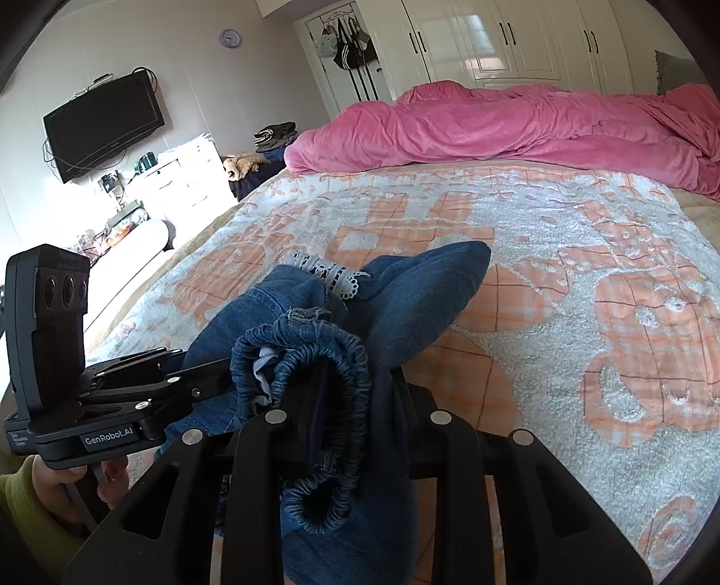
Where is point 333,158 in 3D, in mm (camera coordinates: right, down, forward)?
(-65, -364, 669)

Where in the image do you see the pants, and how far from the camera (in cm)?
(450, 266), 13.3 cm

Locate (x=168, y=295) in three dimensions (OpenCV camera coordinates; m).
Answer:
(-0.344, -0.001, 0.418)

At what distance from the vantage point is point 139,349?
32.5cm

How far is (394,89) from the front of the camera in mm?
1914

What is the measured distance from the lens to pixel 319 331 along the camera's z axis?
10.0cm

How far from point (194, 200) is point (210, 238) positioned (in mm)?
941

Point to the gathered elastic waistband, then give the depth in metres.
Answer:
(333,360), 0.100 metres

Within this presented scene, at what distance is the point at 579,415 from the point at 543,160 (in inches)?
21.27

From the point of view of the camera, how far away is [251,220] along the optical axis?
57.8 centimetres

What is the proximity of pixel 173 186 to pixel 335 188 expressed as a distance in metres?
1.16

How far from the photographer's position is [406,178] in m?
0.49

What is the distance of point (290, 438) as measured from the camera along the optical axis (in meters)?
0.07

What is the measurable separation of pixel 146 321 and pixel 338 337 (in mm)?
458

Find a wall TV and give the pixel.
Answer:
[104,126]

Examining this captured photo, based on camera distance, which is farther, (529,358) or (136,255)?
(136,255)

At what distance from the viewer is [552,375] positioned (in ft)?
0.49

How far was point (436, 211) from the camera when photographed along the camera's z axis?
36.6 cm

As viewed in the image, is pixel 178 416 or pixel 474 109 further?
pixel 474 109

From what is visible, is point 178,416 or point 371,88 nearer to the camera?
point 178,416
